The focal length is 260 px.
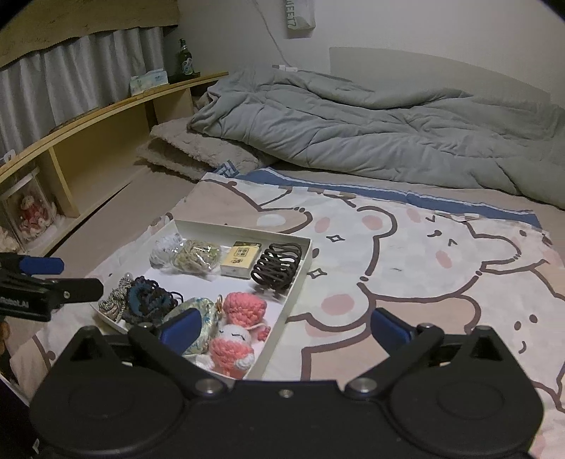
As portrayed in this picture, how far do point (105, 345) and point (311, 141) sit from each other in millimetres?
783

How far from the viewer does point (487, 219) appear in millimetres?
488

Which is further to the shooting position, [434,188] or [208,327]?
[434,188]

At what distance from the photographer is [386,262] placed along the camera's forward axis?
1.468 ft

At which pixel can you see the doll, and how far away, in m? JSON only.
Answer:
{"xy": [241, 321], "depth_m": 0.325}

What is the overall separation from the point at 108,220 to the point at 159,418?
2.638ft

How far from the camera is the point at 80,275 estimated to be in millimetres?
479

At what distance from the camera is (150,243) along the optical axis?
1.597 feet

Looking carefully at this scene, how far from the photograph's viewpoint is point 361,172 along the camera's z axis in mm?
740

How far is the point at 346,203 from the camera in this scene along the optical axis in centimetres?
58.3

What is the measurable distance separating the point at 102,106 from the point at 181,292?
1057mm

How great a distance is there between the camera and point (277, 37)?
1.002 metres

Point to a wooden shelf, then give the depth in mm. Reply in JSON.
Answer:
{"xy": [105, 117], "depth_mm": 639}

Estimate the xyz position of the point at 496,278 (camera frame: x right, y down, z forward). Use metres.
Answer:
(0.384, 0.061, 0.371)

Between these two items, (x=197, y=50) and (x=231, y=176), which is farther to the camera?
(x=197, y=50)

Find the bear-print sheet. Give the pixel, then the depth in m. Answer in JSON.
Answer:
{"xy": [441, 265], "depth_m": 0.426}

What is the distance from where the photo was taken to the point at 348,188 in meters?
0.653

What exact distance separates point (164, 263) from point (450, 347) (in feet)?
1.669

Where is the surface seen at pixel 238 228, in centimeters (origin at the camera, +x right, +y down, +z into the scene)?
(-9.5, -3.1, 49.3)

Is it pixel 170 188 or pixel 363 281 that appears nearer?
pixel 363 281
